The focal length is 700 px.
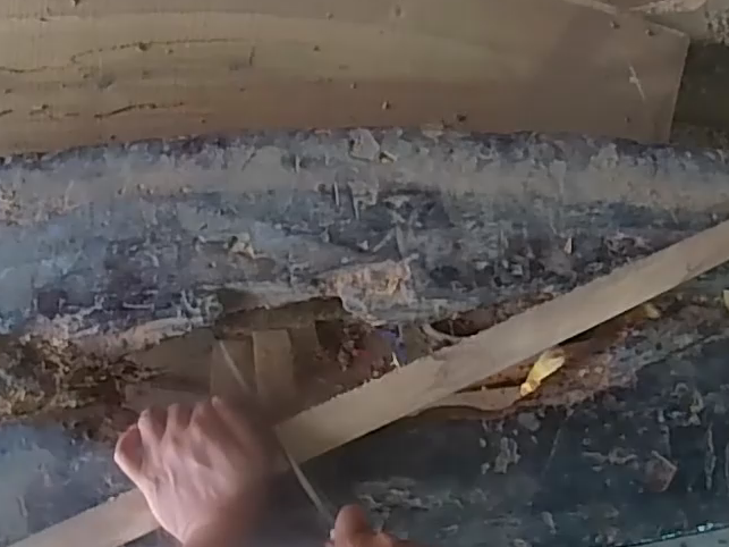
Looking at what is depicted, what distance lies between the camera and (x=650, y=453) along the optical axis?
588 mm

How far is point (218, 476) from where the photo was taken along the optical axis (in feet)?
1.576

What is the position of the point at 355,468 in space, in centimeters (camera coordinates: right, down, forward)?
(-0.7, 15.5, 54.2)

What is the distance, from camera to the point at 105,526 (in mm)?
493

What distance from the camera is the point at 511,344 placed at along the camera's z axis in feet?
1.884

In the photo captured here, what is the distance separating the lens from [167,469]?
0.485m

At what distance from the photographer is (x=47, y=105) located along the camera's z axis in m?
0.902

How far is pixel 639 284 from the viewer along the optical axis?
23.80 inches

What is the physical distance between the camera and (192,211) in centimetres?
57.7

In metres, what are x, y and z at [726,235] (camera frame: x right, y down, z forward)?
(0.360, -0.053, 0.635)

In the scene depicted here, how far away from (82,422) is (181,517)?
0.393 feet

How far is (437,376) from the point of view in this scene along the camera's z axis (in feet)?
1.838

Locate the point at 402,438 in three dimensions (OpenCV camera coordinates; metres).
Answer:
(0.031, 0.133, 0.557)

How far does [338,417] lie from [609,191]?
0.344 m
